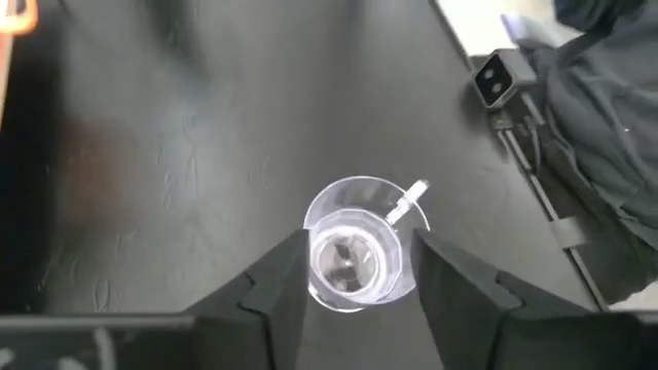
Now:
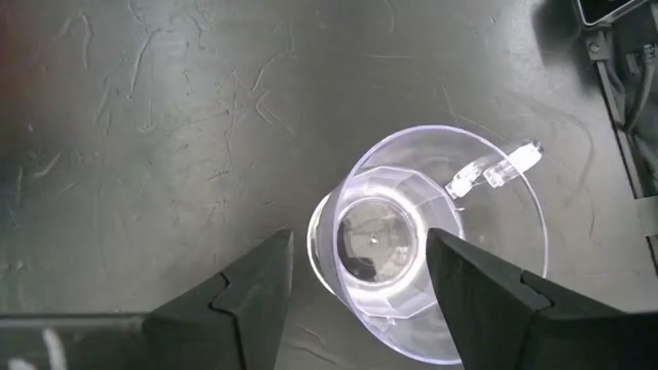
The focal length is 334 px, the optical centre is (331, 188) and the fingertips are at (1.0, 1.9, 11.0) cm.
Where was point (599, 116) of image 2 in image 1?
[513, 166]
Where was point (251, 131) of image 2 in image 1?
[261, 198]
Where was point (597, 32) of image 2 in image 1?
[500, 111]
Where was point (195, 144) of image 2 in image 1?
[225, 209]
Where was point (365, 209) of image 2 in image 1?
[342, 243]
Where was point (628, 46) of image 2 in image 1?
[516, 118]
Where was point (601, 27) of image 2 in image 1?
[498, 108]
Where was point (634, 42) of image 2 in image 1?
[519, 115]
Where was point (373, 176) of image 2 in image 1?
[340, 217]
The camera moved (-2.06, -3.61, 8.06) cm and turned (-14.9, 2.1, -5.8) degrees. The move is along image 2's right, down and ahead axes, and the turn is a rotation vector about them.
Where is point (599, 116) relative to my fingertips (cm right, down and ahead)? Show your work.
Match in image 1: (513, 166)
Lens distortion: small
With the camera's turn undone = (513, 166) rotated by (14.9, -2.1, 5.8) degrees = (511, 96)
Disparity in x = 511 − 599 = -88 px
Pixels from centre = 511 − 331 = 180 px
Depth = (focal length × move right − pixels from centre × move ahead) / disparity = (334 × (-2.06) − 180 × 8.06) / (-88) = (-688.04 − 1450.8) / (-88) = -2138.84 / (-88) = 24.3 cm
Right of the camera ≈ 19.8 cm
Down from the camera ≈ -5.3 cm
From the fingertips = (right, down, depth) − fingertips = (19.8, -5.3, 24.3) − (1.0, 1.9, 11.0) = (18.8, -7.2, 13.3) cm
Would the fingertips close on that exact spot? no
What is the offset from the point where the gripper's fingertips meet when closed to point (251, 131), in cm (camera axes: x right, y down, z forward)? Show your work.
Match in image 1: (261, 198)
Lens distortion: small
With the camera's turn undone = (261, 198) rotated by (14.9, -2.1, 5.8) degrees = (250, 101)
Disparity in y = 101 − 131 = -30 px
Pixels from centre = 101 − 188 = -87 px
Depth = (focal length × move down − pixels from centre × move ahead) / disparity = (334 × (-3.61) − (-87) × 8.06) / (-30) = (-1205.74 − (-701.22)) / (-30) = -504.52 / (-30) = 16.8 cm
Right of the camera = (x − centre x) × depth / focal length = (251 − 331) × 16.8 / 334 = -4.0 cm
Down from the camera = (y − centre y) × depth / focal length = (131 − 188) × 16.8 / 334 = -2.9 cm
From the fingertips = (right, down, depth) − fingertips = (-4.0, -2.9, 16.8) − (1.0, 1.9, 11.0) = (-5.0, -4.8, 5.8) cm
Would the fingertips close on that exact spot? no
